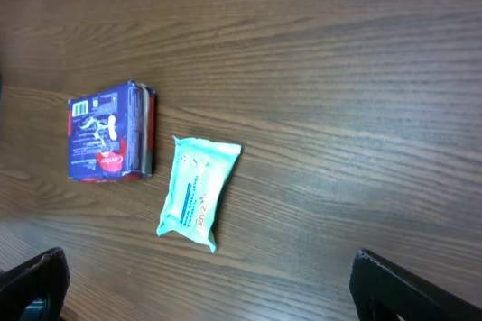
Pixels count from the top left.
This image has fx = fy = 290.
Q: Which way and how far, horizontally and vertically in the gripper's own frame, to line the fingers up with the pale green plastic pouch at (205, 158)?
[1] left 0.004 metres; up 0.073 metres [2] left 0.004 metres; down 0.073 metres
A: [2]
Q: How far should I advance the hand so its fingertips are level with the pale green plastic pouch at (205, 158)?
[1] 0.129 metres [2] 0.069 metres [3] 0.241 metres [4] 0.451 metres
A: [3]
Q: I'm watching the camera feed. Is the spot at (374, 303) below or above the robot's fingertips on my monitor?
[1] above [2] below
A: [2]
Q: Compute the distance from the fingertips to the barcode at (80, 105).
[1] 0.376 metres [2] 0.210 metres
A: [1]
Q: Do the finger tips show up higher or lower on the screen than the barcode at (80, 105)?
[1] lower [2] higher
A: [1]
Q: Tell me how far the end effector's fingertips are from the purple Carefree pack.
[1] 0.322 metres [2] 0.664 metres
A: [1]
